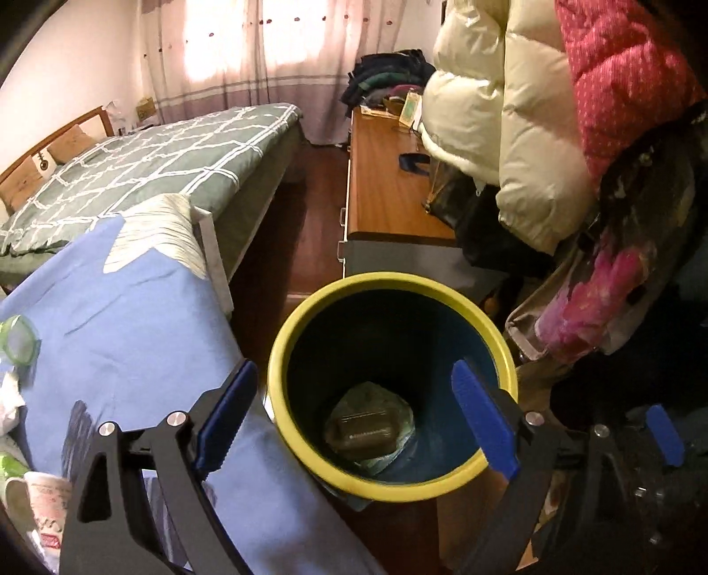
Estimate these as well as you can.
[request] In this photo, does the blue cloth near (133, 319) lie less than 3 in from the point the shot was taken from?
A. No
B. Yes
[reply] A.
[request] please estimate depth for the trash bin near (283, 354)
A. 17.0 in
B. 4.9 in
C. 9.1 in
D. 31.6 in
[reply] C.
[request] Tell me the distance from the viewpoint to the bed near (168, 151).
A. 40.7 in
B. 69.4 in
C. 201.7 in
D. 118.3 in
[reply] A.
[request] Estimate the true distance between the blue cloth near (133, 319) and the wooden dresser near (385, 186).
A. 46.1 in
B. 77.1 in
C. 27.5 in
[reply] C.
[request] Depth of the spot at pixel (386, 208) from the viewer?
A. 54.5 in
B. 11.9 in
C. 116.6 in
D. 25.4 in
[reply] D.
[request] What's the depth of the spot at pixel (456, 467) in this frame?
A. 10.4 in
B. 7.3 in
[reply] B.
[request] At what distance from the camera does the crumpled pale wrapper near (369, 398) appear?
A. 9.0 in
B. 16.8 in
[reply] B.
